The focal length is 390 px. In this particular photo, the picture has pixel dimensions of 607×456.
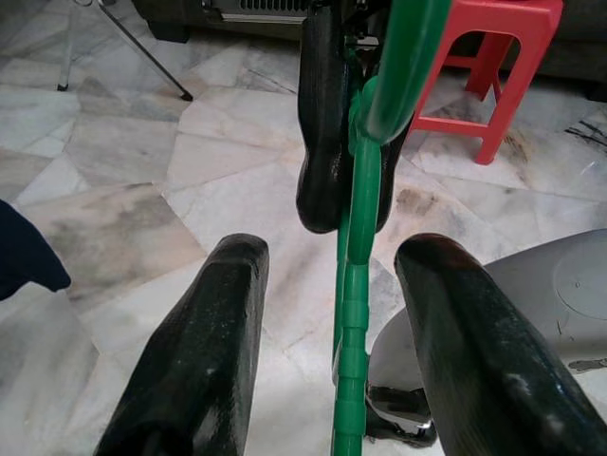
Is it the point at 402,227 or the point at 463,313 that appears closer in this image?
the point at 463,313

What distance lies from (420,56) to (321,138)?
2.70 inches

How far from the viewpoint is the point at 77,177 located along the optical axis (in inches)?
41.66

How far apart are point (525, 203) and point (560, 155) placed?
255 millimetres

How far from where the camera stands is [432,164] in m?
1.133

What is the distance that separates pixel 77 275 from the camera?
910 millimetres

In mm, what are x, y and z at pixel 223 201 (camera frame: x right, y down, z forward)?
(-229, -72, 1032)

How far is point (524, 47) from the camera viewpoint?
2.835 feet

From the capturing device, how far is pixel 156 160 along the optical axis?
3.612 feet

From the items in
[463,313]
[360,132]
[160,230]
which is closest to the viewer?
[463,313]

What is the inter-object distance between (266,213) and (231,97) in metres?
0.474

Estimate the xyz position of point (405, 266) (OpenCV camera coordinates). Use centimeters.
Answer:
(2.5, 1.0, 9.7)

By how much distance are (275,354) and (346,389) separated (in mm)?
772

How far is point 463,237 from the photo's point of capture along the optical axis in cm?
100.4

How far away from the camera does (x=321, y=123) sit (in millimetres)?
131

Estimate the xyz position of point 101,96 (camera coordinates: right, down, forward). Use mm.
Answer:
(-673, -430, 1232)

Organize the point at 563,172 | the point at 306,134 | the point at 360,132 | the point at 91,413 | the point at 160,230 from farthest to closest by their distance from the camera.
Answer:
1. the point at 563,172
2. the point at 160,230
3. the point at 91,413
4. the point at 306,134
5. the point at 360,132

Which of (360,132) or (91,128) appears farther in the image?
(91,128)

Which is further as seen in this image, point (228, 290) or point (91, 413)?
point (91, 413)

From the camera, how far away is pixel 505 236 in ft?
3.324

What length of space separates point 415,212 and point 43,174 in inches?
40.92

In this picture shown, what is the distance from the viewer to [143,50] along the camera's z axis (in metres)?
1.092

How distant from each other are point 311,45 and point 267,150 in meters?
1.023
